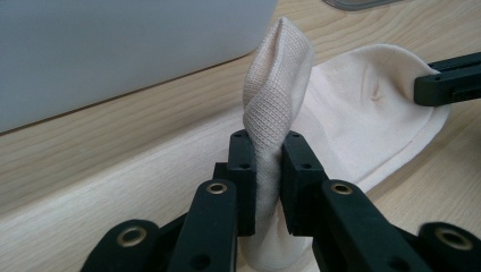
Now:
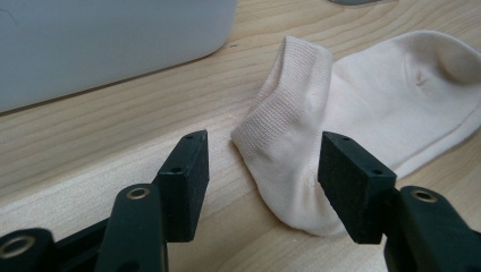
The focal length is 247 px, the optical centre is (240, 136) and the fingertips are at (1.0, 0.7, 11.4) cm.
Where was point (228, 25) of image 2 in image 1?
[265, 29]
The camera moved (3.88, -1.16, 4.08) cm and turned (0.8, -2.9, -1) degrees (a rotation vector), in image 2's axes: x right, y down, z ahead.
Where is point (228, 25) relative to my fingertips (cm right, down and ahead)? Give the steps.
In image 1: (265, 29)
Lens distortion: small
Without the rotation = (265, 29) rotated by (-0.8, 2.9, 1) degrees = (279, 33)
Shift in x = 279 - 228 = 51 px
Pixels from centre = 279 - 240 = 39 px
Depth = (focal length * move right - pixels from centre * move ahead) / shift = (247 * 3.88 - 39 * 4.08) / 51 = (958.36 - 159.12) / 51 = 799.24 / 51 = 15.7 cm
Right of the camera = (x - centre x) * depth / focal length = (228 - 240) * 15.7 / 247 = -0.8 cm
Down from the camera = (y - centre y) * depth / focal length = (25 - 136) * 15.7 / 247 = -7.1 cm
Offset = (right, down, depth) - fingertips = (-0.8, -7.1, 15.7) - (1.0, 0.7, 11.4) = (-1.8, -7.8, 4.3) cm
Between the fingers? no
